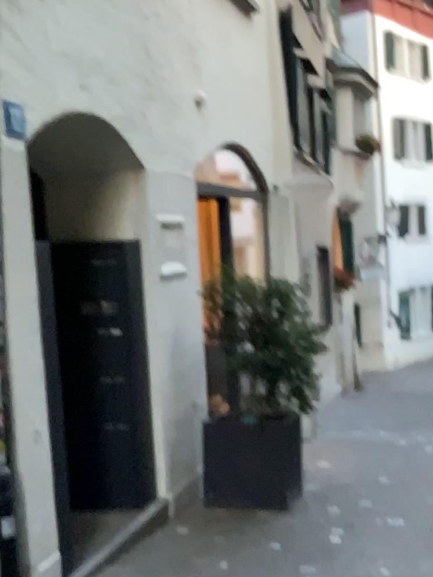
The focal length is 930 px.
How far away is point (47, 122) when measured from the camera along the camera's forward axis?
15.0 feet

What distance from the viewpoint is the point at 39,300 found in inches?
176

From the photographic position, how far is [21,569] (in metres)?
4.12

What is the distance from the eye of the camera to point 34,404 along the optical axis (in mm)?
4329

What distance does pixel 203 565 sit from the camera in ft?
16.0

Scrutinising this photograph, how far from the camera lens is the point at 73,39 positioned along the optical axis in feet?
16.2

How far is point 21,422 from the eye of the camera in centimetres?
423
